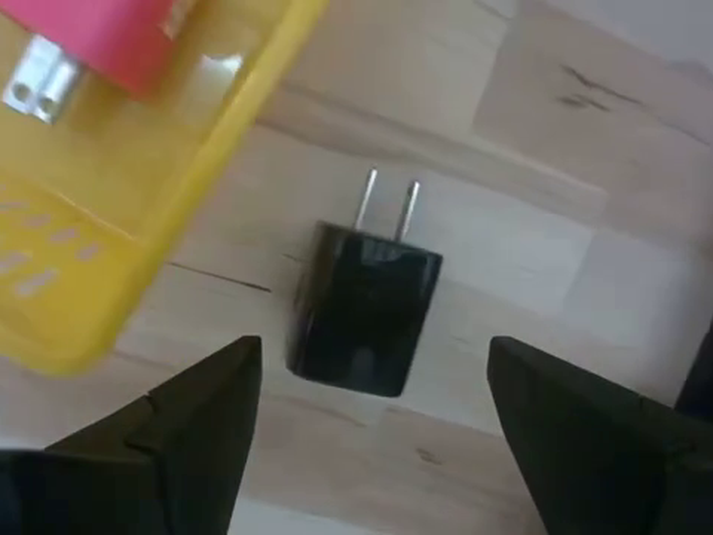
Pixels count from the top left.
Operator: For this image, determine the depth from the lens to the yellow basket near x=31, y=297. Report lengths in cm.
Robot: 8.9 cm
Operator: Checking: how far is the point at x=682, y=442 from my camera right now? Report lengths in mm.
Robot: 63 mm
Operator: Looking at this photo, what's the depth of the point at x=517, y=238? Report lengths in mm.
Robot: 158 mm
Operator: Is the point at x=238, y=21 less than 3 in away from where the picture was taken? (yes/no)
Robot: No
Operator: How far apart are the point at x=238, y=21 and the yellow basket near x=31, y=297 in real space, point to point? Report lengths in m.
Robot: 0.090 m
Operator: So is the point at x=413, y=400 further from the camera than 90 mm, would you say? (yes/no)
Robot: Yes
